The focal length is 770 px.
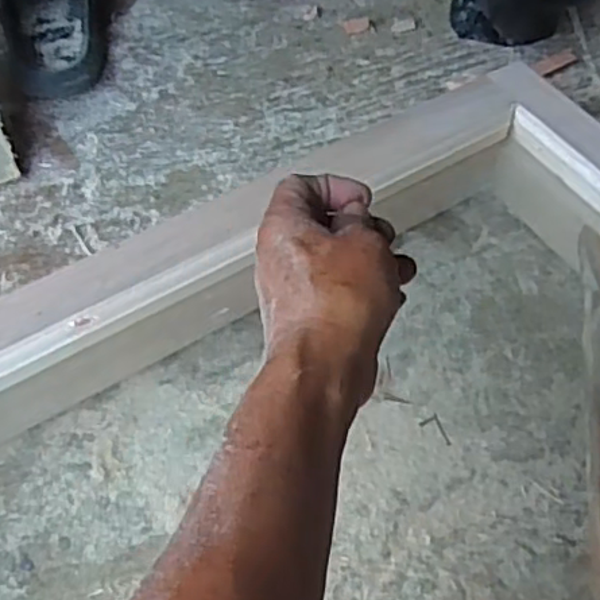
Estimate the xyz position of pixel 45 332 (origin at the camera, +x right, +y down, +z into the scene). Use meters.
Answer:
(-0.178, 0.023, 0.527)

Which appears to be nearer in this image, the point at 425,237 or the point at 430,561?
the point at 430,561

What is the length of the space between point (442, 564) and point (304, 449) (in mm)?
320

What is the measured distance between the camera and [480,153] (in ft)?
2.242

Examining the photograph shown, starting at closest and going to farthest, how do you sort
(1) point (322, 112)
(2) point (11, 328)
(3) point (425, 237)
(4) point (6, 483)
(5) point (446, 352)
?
(2) point (11, 328) → (4) point (6, 483) → (5) point (446, 352) → (3) point (425, 237) → (1) point (322, 112)

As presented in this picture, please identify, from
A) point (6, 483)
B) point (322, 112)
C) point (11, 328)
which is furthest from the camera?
point (322, 112)

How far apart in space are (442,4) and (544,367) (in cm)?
50.0

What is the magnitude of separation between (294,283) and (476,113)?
0.401m

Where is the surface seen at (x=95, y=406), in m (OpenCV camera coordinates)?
(-0.167, 0.087, 0.617)

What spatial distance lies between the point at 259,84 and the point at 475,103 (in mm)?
274

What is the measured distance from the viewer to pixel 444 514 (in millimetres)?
584

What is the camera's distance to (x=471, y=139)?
66.6cm

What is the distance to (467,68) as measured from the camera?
874mm

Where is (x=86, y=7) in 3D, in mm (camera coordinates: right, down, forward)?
(-242, -332, 856)

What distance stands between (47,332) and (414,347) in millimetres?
303

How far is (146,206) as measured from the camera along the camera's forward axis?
74.7 cm

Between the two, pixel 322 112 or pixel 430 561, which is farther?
pixel 322 112

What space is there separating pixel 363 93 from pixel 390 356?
1.117 ft

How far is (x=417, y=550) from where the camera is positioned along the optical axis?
0.566m

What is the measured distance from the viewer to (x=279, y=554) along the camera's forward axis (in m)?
0.257

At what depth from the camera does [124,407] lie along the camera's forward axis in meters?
0.618

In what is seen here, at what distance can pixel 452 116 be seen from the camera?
2.209ft

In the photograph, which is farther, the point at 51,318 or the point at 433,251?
the point at 433,251
